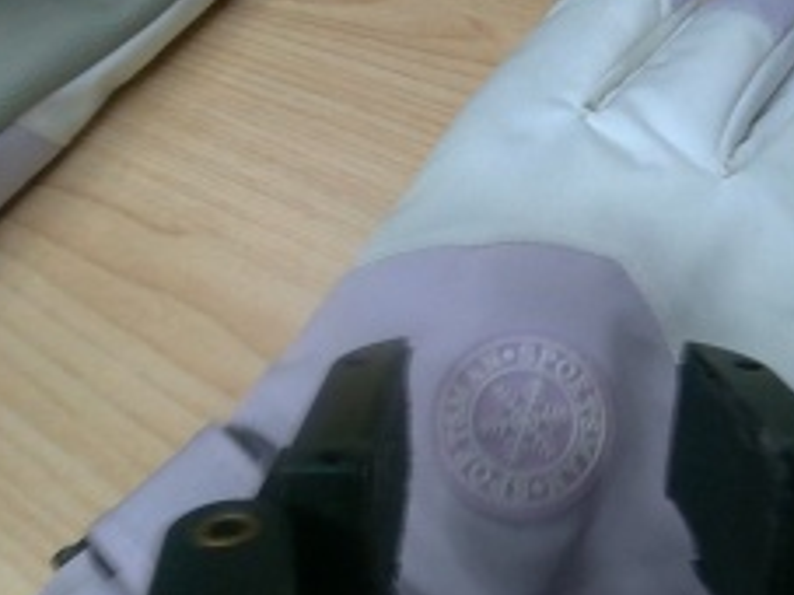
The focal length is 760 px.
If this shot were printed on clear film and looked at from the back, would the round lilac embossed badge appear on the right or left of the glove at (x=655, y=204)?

right

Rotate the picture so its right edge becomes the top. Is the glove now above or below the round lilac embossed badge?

above

